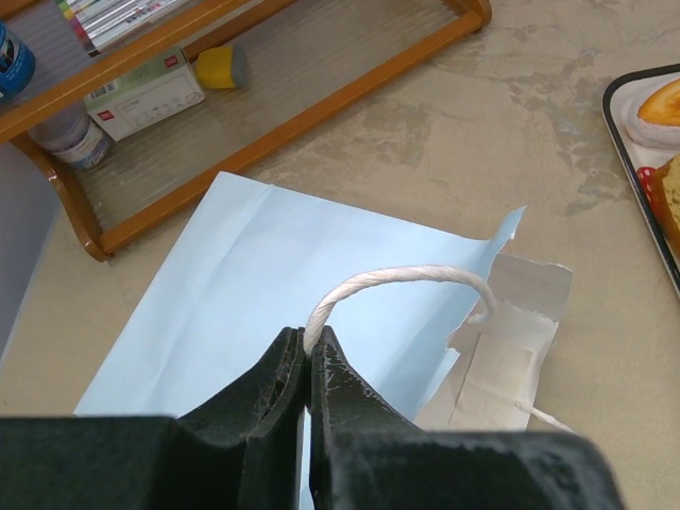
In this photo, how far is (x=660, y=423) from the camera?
0.366 meters

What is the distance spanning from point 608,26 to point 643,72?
8.0 centimetres

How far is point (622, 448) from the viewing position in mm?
362

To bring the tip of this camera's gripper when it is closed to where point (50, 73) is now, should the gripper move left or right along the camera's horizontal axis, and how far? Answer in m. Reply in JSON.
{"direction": "left", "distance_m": 0.225}

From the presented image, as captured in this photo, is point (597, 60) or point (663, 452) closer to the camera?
point (663, 452)

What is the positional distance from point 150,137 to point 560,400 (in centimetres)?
48.5

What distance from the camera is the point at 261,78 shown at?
523 mm

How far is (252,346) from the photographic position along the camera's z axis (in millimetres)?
369

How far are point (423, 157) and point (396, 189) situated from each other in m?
0.045

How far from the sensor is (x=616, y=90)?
18.18 inches

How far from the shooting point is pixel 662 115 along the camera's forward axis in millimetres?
416

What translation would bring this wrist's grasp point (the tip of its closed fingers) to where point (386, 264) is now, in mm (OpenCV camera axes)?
(48, -18, 241)

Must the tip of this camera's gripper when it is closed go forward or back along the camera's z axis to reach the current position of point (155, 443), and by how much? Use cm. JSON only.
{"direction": "back", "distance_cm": 11.6}

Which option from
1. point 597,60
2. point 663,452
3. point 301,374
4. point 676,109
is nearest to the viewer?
point 301,374

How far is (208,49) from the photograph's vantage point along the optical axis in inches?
20.08

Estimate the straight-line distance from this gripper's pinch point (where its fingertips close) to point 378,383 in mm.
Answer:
252

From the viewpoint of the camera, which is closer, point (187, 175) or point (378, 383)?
point (378, 383)

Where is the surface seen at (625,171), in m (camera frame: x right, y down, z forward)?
(0.276, -0.081, 0.445)

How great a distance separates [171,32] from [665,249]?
453 millimetres

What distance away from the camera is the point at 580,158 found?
1.490 feet

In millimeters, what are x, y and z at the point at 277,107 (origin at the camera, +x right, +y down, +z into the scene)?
(-69, -162, 505)

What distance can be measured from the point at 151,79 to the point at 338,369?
0.451 metres

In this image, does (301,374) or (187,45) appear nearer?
(301,374)

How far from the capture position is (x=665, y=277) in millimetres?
405

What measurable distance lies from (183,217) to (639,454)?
463 millimetres

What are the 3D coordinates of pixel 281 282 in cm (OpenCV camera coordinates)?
(-5.0, 2.3, 38.9)

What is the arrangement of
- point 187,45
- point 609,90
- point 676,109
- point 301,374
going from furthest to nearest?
point 187,45 → point 609,90 → point 676,109 → point 301,374
